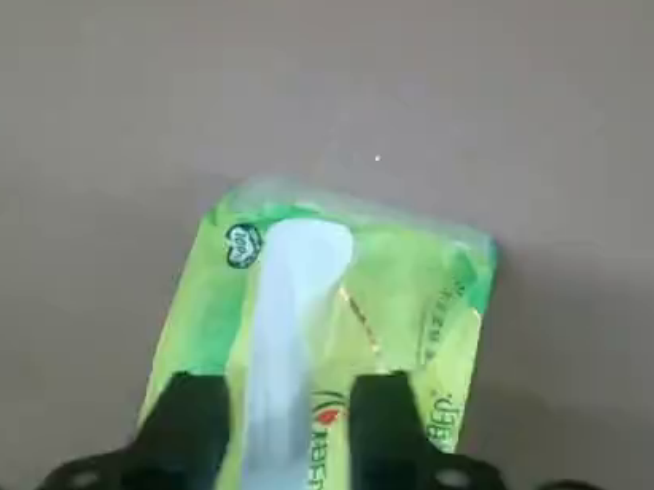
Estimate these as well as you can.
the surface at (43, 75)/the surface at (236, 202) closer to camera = The surface at (236, 202)
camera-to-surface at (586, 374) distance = 24.0 cm
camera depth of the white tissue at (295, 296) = 18.4 cm
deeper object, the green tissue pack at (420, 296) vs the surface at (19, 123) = The surface at (19, 123)
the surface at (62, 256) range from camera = 26.6 cm
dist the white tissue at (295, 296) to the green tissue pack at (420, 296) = 3.9 cm
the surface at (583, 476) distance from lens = 24.1 cm
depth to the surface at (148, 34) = 25.9 cm
